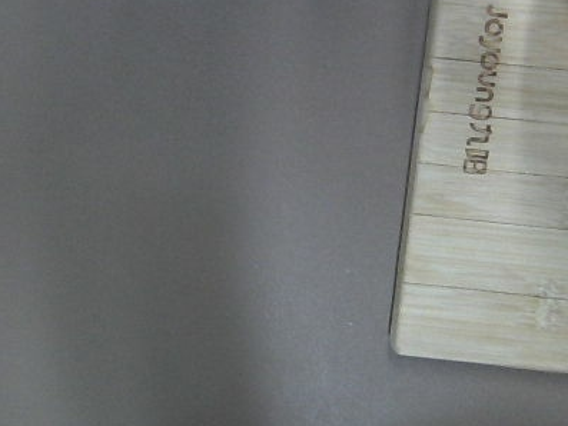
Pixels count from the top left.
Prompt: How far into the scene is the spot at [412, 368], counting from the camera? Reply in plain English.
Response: Depth: 32.1 cm.

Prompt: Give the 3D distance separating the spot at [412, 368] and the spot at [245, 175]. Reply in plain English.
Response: I'd say 12.1 cm.

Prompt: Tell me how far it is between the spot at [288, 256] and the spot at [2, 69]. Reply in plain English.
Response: Around 16.0 cm, point to point.

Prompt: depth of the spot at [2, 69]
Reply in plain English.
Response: Around 29.9 cm.

